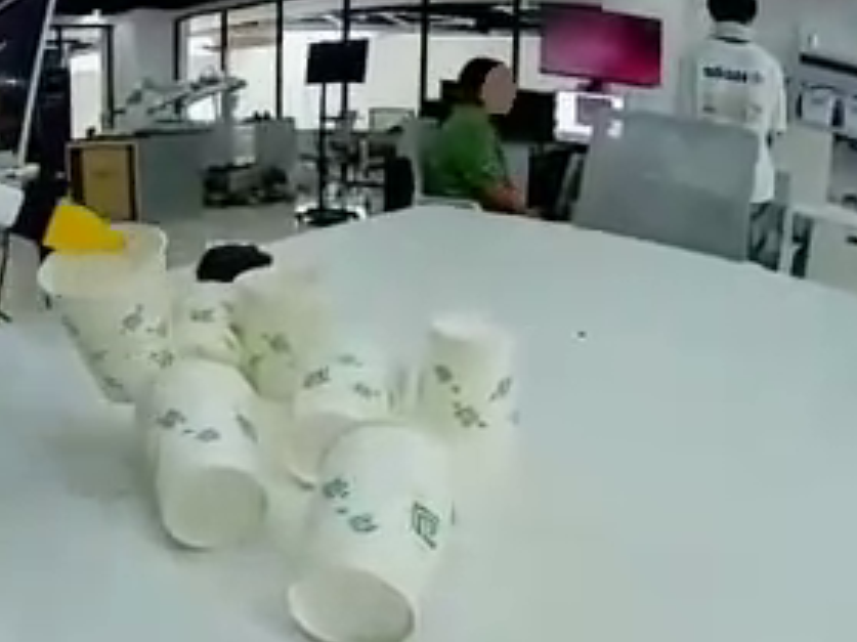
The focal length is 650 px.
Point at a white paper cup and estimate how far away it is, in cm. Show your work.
Position in the image: (379, 520)
Opposite edges: (308, 519), (444, 556)
Apparent span = sqrt((444 - 308)^2 + (556 - 519)^2) = 141 px
Physical span: about 5.7 cm
Depth = focal length * physical span / apparent span = 650 * 5.7 / 141 = 26.3 cm
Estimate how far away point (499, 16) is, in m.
5.049
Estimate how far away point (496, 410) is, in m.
0.375
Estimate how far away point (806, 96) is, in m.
3.645
